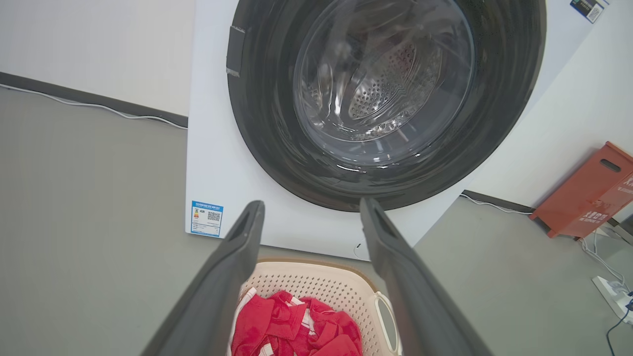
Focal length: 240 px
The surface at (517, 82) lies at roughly 15.4 inches from the camera.
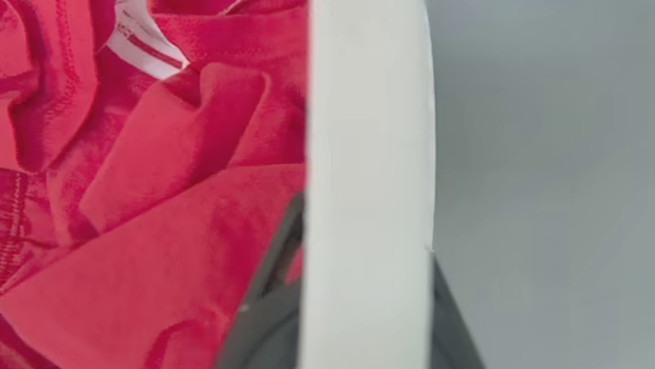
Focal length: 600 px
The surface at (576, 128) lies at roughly 6.4 inches from the camera.
